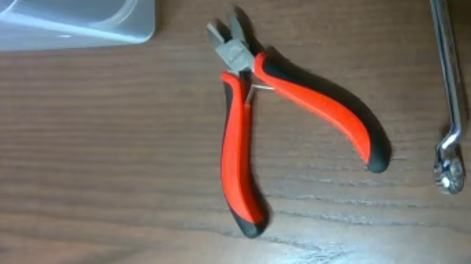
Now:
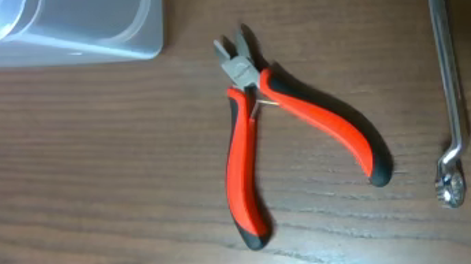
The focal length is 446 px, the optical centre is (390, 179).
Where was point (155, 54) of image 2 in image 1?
[147, 37]
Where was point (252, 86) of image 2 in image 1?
[247, 71]
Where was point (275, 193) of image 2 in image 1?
[272, 180]
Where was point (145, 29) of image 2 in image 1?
[137, 12]
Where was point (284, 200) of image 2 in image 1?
[280, 187]
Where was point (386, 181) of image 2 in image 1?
[384, 167]
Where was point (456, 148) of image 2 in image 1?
[455, 133]
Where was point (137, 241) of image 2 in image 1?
[132, 229]
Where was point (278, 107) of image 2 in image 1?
[274, 92]
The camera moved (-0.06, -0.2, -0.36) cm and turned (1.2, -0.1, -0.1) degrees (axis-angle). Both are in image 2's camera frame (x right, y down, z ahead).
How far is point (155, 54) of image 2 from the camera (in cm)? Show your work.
Match in image 1: (147, 37)
Lens distortion: small
Without the rotation = (147, 37) rotated by (-1.2, 0.1, 0.1) degrees = (150, 47)
Shift in y = 47 - 54 = -7 px, too small to triangulate
Depth by eye: about 22.3 cm
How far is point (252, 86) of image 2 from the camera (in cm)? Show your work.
Match in image 1: (247, 71)
Lens distortion: small
Without the rotation = (247, 71) rotated by (-1.2, 0.1, 0.1) degrees = (249, 81)
Shift in y = 81 - 86 = -5 px, too small to triangulate
Depth by eye: about 22.1 cm
